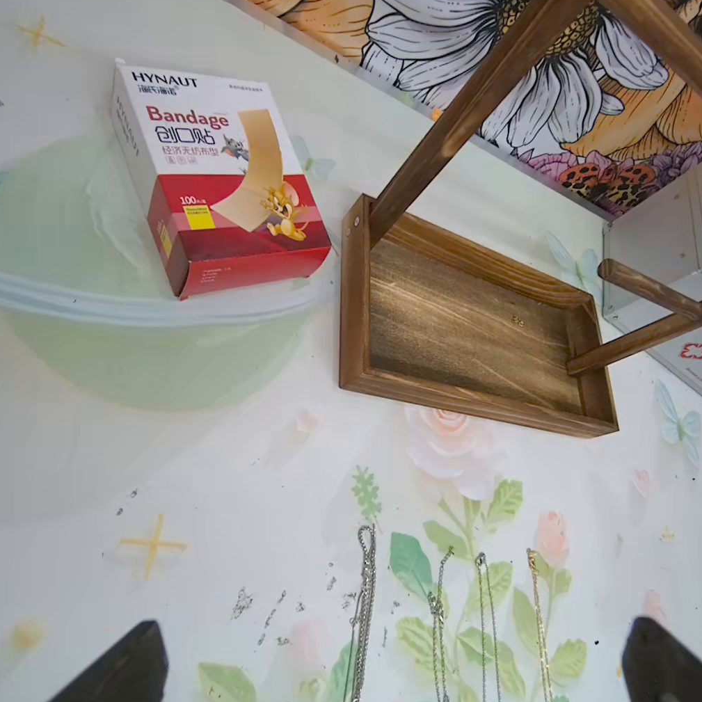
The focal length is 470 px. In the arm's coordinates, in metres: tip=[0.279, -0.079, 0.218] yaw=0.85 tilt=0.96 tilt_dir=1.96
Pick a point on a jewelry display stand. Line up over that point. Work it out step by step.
Jewelry display stand: pixel (468, 334)
Going straight down, the gripper lands at: (197, 598)
Gap right in the image: about 0.217 m
Gap up in the image: about 0.214 m
Image right, in the arm's axes = (cos(yaw), sin(yaw)) = (cos(0.85), sin(0.85)) = (0.660, 0.751)
Image up, in the arm's axes = (-sin(yaw), cos(yaw)) = (-0.751, 0.660)
Move = gap right * image right + gap up * image up = 0.217 * (0.660, 0.751) + 0.214 * (-0.751, 0.660) = (-0.017, 0.304) m
New position = tip + move = (0.279, -0.079) + (-0.017, 0.304) = (0.262, 0.225) m
Distance to move = sqrt((-0.017)^2 + 0.304^2) = 0.304 m
Already lined up (within 0.02 m)? 0.304 >= 0.02, so no
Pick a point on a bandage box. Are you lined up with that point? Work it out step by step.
Bandage box: pixel (209, 152)
Going straight down, the gripper lands at: (197, 598)
Gap right in the image: about -0.035 m (measured parallel to the ground, though from here the point appears right of the landing spot)
Gap up in the image: about 0.255 m
Image right, in the arm's axes = (cos(yaw), sin(yaw)) = (cos(0.85), sin(0.85)) = (0.660, 0.751)
Image up, in the arm's axes = (-sin(yaw), cos(yaw)) = (-0.751, 0.660)
Move = gap right * image right + gap up * image up = -0.035 * (0.660, 0.751) + 0.255 * (-0.751, 0.660) = (-0.215, 0.142) m
New position = tip + move = (0.279, -0.079) + (-0.215, 0.142) = (0.064, 0.063) m
Distance to move = sqrt((-0.215)^2 + 0.142^2) = 0.258 m
Lined up (within 0.02 m)? 0.258 >= 0.02, so no
